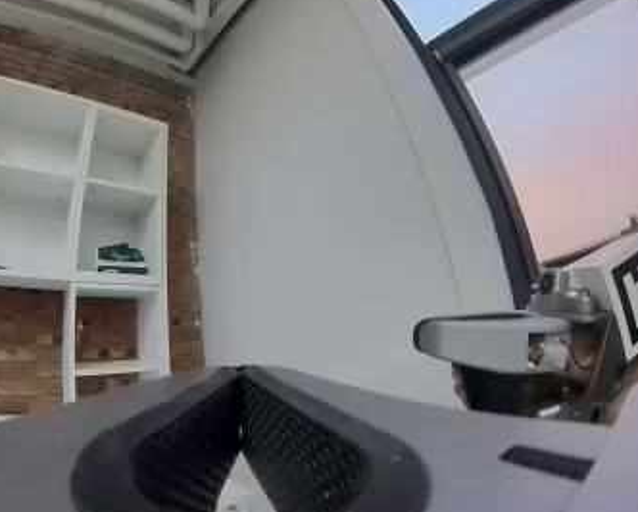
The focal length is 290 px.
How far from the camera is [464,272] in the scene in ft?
2.233

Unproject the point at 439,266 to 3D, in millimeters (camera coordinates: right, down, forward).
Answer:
(294, 29, 725)

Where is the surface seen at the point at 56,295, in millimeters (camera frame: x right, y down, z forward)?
(-970, 187, 815)

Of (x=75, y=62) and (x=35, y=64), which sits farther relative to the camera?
(x=75, y=62)

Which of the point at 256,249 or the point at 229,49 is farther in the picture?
the point at 229,49

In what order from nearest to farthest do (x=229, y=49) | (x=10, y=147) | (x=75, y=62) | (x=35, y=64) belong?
1. (x=10, y=147)
2. (x=35, y=64)
3. (x=75, y=62)
4. (x=229, y=49)

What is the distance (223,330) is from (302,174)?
0.734m

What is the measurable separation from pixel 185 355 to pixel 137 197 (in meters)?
0.742

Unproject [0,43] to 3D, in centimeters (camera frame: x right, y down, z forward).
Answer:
(-149.3, -103.2, 62.5)

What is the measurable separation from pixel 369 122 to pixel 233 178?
67.8cm

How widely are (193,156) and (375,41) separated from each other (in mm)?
1147

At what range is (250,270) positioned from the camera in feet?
3.691

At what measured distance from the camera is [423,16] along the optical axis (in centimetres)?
104.6

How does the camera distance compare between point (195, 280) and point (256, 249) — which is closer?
point (256, 249)

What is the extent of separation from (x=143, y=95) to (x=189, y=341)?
138.7 centimetres

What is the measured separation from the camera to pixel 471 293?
2.180 feet

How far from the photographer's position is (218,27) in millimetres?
1354

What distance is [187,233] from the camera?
134.7 cm

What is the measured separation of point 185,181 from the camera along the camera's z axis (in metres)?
1.407

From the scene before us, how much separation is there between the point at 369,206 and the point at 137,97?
142.0cm

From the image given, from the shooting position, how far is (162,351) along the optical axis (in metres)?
0.833

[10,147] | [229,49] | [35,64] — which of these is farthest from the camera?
[229,49]

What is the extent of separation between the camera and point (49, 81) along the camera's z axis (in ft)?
2.768
